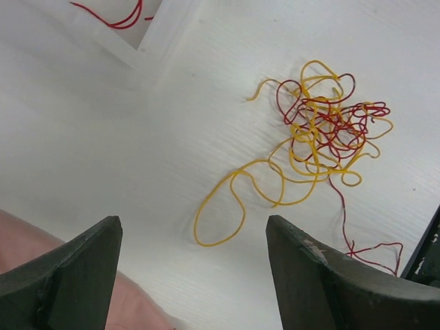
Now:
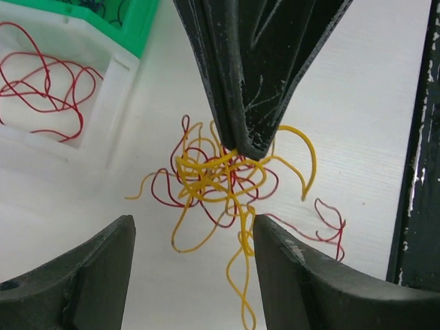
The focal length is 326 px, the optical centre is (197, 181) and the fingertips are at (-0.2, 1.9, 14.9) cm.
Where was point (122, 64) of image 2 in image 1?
out of view
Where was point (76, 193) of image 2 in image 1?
[104, 105]
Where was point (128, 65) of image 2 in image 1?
out of view
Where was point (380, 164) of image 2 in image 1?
out of view
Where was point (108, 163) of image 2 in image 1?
[158, 77]
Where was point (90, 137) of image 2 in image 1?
[153, 36]
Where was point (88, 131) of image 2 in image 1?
[153, 29]
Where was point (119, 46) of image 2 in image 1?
out of view
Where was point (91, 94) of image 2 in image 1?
out of view
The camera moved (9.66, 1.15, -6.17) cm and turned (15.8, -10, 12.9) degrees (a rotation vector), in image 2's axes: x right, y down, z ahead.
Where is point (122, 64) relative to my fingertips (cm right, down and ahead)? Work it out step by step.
Same point in image 1: out of view, so can't triangulate
Estimated depth ~ 31.8 cm
Right of the camera = (x - centre x) * depth / focal length = (122 - 197) * 31.8 / 326 = -7.3 cm
Down from the camera = (y - centre y) * depth / focal length = (64 - 181) * 31.8 / 326 = -11.4 cm
From the fingertips = (right, down, depth) - fingertips = (-7.3, -11.4, 31.8) - (-0.2, 1.9, 14.9) = (-7.1, -13.3, 16.9) cm
Between the fingers? no
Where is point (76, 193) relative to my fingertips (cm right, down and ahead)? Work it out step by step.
Same point in image 1: (104, 105)
Lens distortion: small
With the camera's turn undone = (104, 105) rotated by (-15.8, 10, -12.9) degrees = (160, 212)
Disparity in x = 160 - 76 = 84 px
Pixels from centre = 160 - 197 = -37 px
Depth = (focal length * move right - pixels from centre * move ahead) / disparity = (326 * 9.66 - (-37) * (-6.17)) / 84 = (3149.16 - 228.29) / 84 = 2920.87 / 84 = 34.8 cm
Right of the camera = (x - centre x) * depth / focal length = (76 - 197) * 34.8 / 326 = -12.9 cm
Down from the camera = (y - centre y) * depth / focal length = (193 - 181) * 34.8 / 326 = 1.3 cm
From the fingertips = (right, down, depth) - fingertips = (-12.9, 1.3, 34.8) - (-0.2, 1.9, 14.9) = (-12.7, -0.6, 19.9) cm
Between the fingers? no
